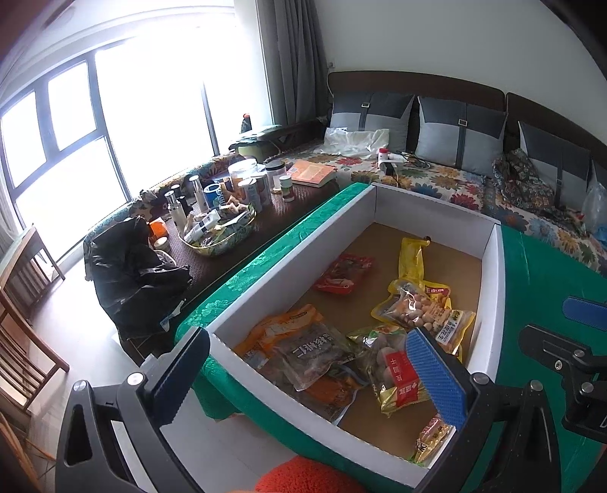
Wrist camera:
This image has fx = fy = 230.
Input: For pixel (304, 255) and pixel (291, 422), whose distance to the camera is larger?
Output: pixel (304, 255)
Input: For pixel (218, 120) and pixel (268, 129), whose distance to the camera is larger?
Output: pixel (218, 120)
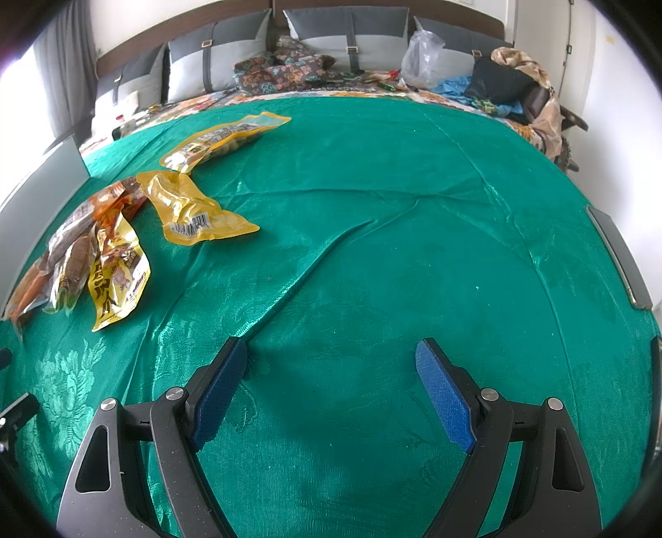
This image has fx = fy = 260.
Input: For pixel (479, 118) and pixel (537, 296), whose distance to the camera is larger?
Output: pixel (479, 118)
Input: For pixel (297, 226) and pixel (354, 61), whose distance to the camera is larger?
Output: pixel (354, 61)
